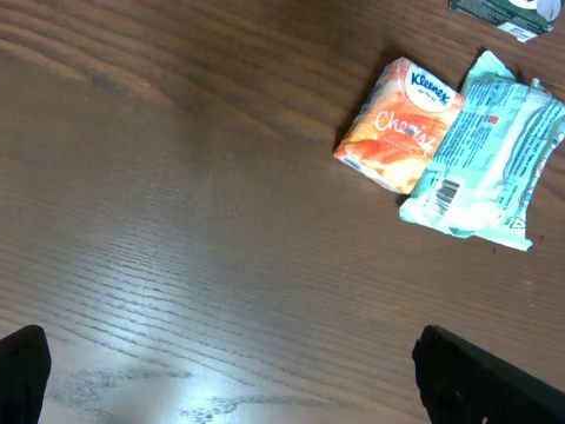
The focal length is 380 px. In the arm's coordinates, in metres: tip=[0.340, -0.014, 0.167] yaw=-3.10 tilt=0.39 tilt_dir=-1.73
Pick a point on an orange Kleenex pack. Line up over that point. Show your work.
Orange Kleenex pack: at (410, 111)
Going straight down, the gripper lands at: (206, 243)
Offset right in the image ≈ 0.127 m
Offset up in the image ≈ 0.089 m
Image right, in the arm's axes = (cos(yaw), sin(yaw)) = (cos(-3.10), sin(-3.10)) = (-0.999, -0.042)
Image up, in the arm's axes = (-sin(yaw), cos(yaw)) = (0.042, -0.999)
Move = offset right · image right + offset up · image up = 0.127 · (-0.999, -0.042) + 0.089 · (0.042, -0.999) = (-0.123, -0.094) m
New position = tip + move = (0.340, -0.014) + (-0.123, -0.094) = (0.217, -0.108) m
Length of the move = √((-0.123)² + (-0.094)²) = 0.155 m
Lined up before moving (within 0.02 m)? 0.155 ≥ 0.02, so no
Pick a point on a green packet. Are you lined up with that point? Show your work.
Green packet: at (467, 201)
Going straight down, the gripper lands at: (206, 243)
Offset right in the image ≈ 0.169 m
Offset up in the image ≈ 0.032 m
Image right, in the arm's axes = (cos(yaw), sin(yaw)) = (cos(-3.10), sin(-3.10)) = (-0.999, -0.042)
Image up, in the arm's axes = (-sin(yaw), cos(yaw)) = (0.042, -0.999)
Move = offset right · image right + offset up · image up = 0.169 · (-0.999, -0.042) + 0.032 · (0.042, -0.999) = (-0.167, -0.039) m
New position = tip + move = (0.340, -0.014) + (-0.167, -0.039) = (0.173, -0.053) m
Length of the move = √((-0.167)² + (-0.039)²) = 0.171 m
Lined up (within 0.02 m)? 0.171 ≥ 0.02, so no
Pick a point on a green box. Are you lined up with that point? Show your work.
Green box: at (525, 18)
Going straight down, the gripper lands at: (206, 243)
Offset right in the image ≈ 0.207 m
Offset up in the image ≈ 0.153 m
Image right, in the arm's axes = (cos(yaw), sin(yaw)) = (cos(-3.10), sin(-3.10)) = (-0.999, -0.042)
Image up, in the arm's axes = (-sin(yaw), cos(yaw)) = (0.042, -0.999)
Move = offset right · image right + offset up · image up = 0.207 · (-0.999, -0.042) + 0.153 · (0.042, -0.999) = (-0.200, -0.162) m
New position = tip + move = (0.340, -0.014) + (-0.200, -0.162) = (0.140, -0.176) m
Length of the move = √((-0.200)² + (-0.162)²) = 0.257 m
Lined up (within 0.02 m)? 0.257 ≥ 0.02, so no
